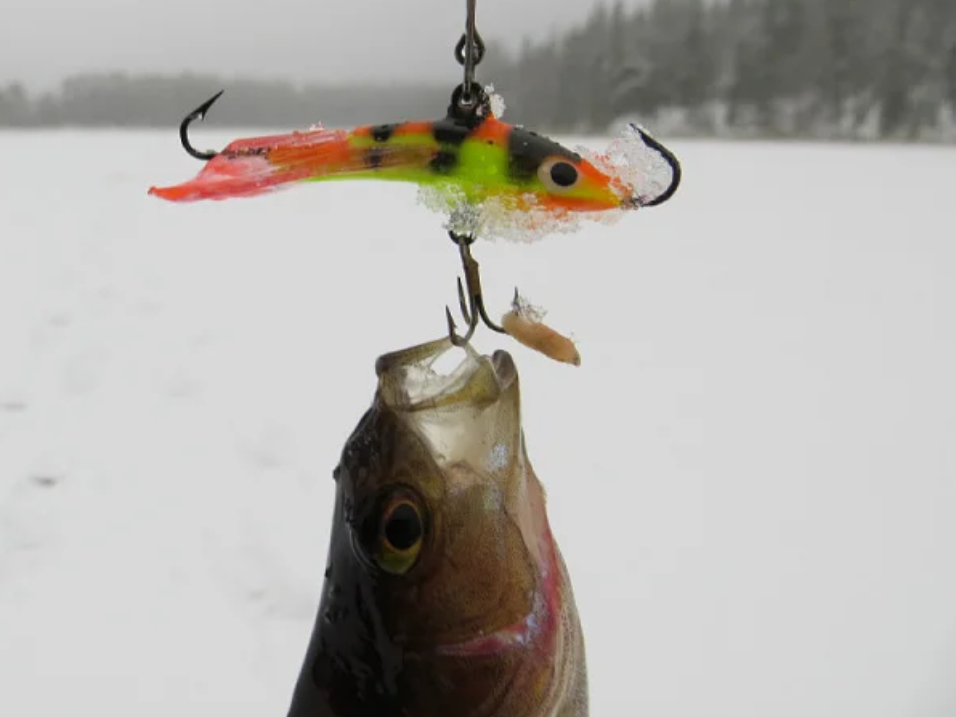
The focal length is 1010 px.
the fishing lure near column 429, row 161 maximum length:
6.5 centimetres
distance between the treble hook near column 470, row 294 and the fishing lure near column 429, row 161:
2.0 centimetres
